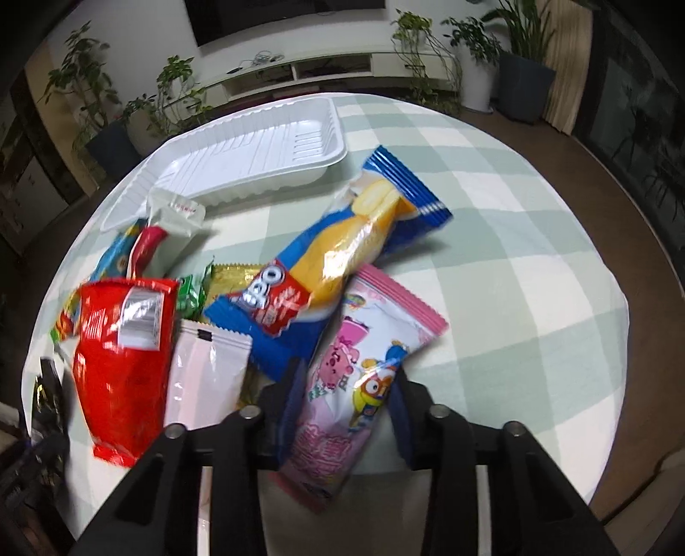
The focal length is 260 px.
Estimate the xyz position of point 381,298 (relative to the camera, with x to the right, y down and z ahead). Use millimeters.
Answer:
(17, 1, 121)

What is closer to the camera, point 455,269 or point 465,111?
point 455,269

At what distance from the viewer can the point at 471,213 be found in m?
0.182

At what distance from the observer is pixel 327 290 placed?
12.0 centimetres

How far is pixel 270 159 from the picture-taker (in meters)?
0.252

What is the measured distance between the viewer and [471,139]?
253 millimetres

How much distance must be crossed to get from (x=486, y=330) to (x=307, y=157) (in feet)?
0.756

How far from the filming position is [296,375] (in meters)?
0.099

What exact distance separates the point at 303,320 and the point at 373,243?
0.169ft

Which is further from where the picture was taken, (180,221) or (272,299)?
(180,221)

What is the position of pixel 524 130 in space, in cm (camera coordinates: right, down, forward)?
(128.5, -119.0, 124.3)

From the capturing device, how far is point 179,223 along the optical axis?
16.3cm

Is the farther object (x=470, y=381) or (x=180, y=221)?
(x=180, y=221)

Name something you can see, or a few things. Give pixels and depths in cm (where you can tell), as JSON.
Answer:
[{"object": "pink cartoon packet", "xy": [360, 377], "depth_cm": 10.3}, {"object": "white tray", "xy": [257, 150], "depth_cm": 27.0}, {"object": "round table", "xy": [514, 240], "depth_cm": 16.4}, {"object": "pale pink pouch", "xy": [206, 377]}, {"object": "red bag", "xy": [124, 351]}]

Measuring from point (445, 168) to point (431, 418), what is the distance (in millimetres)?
229

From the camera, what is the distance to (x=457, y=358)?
0.128 m

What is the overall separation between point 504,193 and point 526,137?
1.751m

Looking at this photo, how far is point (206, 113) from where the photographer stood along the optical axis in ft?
4.529
